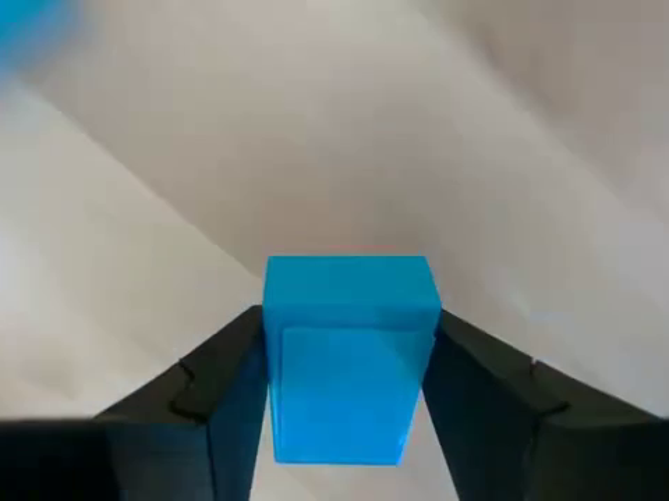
What gripper opening do I need for the blue block located at 351,306 in centimeters? 3.3
What's the distance to the blue block located at 351,306 from the camera position in centimeters? 8.6
